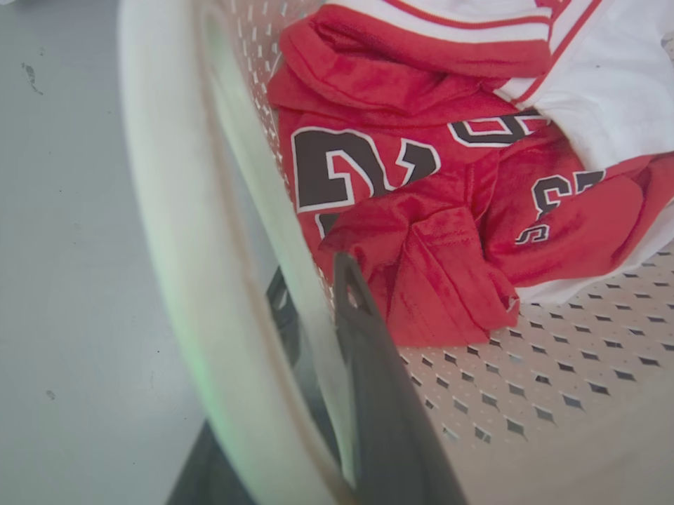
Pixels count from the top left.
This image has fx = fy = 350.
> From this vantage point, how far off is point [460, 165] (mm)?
206 millimetres.
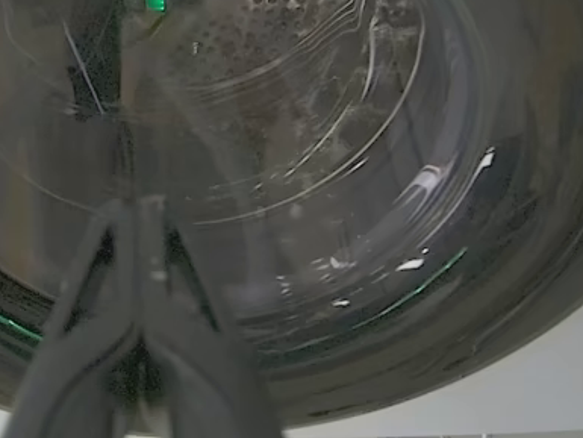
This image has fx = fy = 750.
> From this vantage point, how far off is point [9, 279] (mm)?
457 millimetres.
